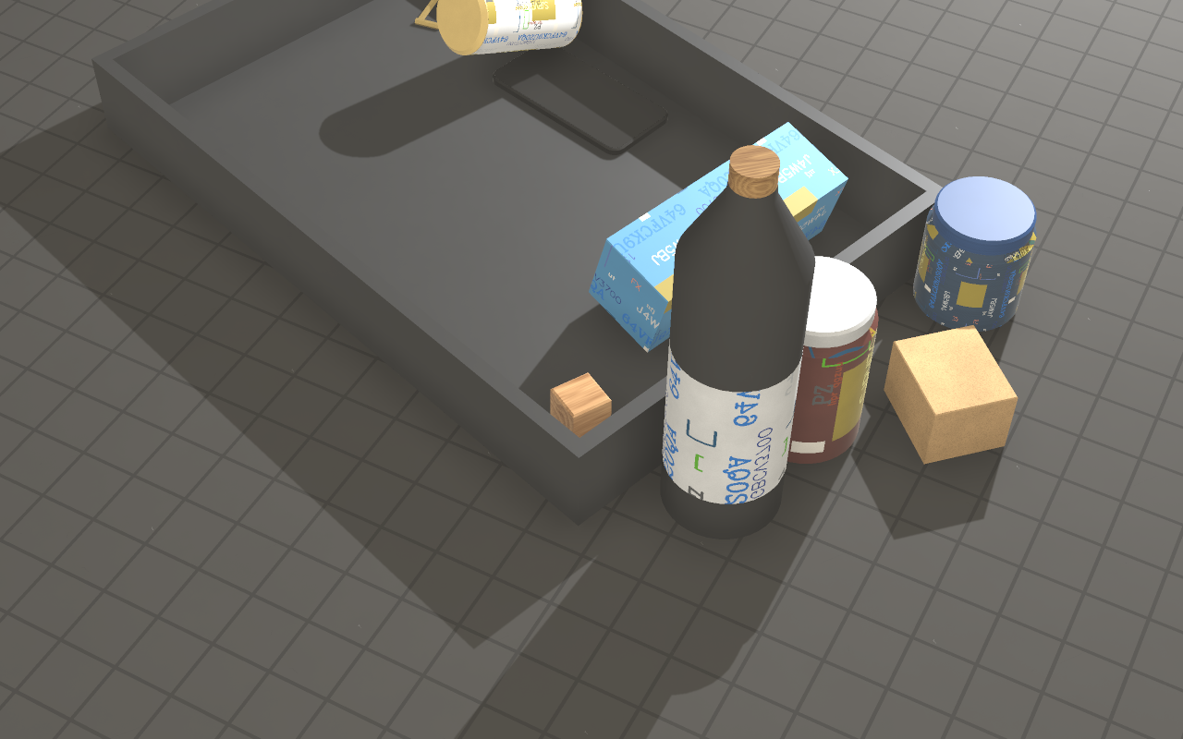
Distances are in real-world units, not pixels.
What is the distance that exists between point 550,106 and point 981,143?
1.241ft

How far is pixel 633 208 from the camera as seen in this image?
1483 mm

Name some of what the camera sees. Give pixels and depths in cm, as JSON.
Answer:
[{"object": "bottle", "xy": [735, 354], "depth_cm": 111.3}, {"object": "jar", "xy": [975, 253], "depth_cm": 133.0}]

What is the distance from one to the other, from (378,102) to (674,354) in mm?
535

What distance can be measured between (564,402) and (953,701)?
34.6 centimetres

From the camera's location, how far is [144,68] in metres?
1.526

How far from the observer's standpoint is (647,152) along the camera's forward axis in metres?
1.532

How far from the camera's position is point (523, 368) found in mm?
1358

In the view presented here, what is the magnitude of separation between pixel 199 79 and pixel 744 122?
1.593 feet

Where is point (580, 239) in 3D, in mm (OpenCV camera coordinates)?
(-9, -107, 1456)

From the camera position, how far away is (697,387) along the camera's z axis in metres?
1.148

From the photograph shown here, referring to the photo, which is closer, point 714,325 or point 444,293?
point 714,325

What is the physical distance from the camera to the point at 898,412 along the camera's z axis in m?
1.329

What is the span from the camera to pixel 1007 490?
4.215 feet

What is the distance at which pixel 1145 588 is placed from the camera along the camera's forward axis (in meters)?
1.227

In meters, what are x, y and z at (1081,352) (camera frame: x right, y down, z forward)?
(0.381, -0.013, 1.380)

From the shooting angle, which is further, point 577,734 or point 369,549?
point 369,549

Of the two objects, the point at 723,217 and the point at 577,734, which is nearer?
the point at 723,217
